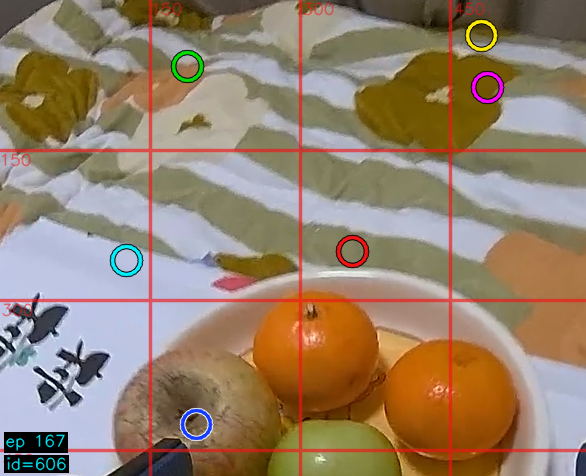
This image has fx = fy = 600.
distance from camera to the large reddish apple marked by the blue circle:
0.231 meters.
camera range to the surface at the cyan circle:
0.444 meters.
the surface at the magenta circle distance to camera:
0.846 meters.
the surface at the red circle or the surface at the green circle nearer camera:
The surface at the red circle.
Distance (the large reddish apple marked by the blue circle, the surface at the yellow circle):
1.077 meters.
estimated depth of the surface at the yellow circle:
1.109 meters.
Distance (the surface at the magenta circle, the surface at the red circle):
0.357 meters.
